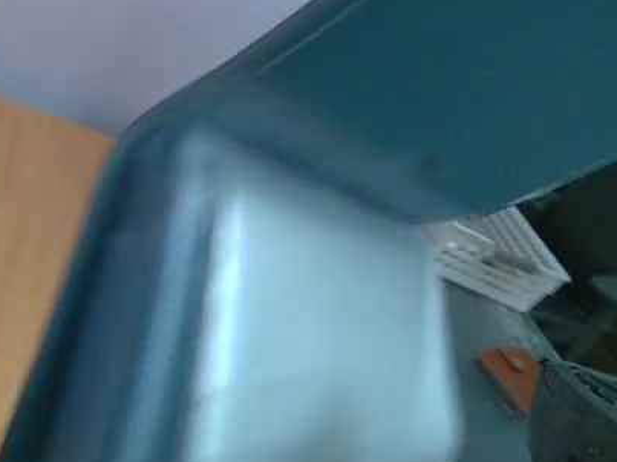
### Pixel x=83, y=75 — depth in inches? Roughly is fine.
around 27 inches

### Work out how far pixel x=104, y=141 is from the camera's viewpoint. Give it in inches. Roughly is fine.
around 27 inches

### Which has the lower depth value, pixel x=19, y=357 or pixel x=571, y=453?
pixel x=571, y=453

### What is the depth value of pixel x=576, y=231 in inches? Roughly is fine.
around 79 inches

